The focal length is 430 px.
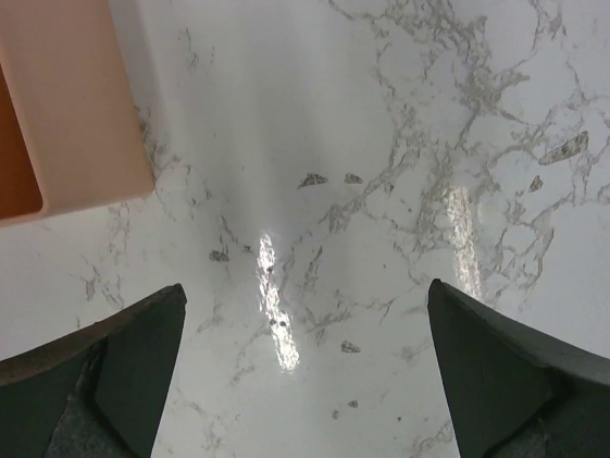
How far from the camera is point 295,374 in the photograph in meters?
0.233

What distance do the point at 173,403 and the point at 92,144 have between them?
0.490 ft

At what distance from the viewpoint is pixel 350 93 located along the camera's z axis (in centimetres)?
20.9

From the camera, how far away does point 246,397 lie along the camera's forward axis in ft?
0.773

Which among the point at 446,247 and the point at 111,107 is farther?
the point at 446,247

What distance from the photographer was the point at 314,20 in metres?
0.204

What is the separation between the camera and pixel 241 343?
0.231 m

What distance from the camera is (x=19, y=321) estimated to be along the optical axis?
0.232 m

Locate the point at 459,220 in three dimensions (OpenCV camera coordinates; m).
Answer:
(0.079, -0.004, 0.217)

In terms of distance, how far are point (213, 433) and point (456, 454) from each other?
139mm

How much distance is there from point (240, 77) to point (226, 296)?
0.365ft

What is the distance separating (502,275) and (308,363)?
114 millimetres

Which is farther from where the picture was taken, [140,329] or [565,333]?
[565,333]

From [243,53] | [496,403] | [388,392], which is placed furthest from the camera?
[388,392]

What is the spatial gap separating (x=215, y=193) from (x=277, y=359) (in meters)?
0.095

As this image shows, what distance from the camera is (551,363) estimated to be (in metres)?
0.078

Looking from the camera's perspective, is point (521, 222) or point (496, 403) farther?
point (521, 222)

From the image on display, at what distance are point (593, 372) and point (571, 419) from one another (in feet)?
0.036

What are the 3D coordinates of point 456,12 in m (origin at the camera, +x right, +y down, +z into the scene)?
(0.071, -0.102, 0.202)

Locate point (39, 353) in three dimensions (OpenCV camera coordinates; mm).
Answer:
(-55, 26, 88)

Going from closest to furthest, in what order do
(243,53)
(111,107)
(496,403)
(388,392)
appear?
(496,403) < (111,107) < (243,53) < (388,392)

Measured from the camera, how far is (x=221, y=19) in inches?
8.08

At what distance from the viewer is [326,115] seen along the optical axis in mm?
211
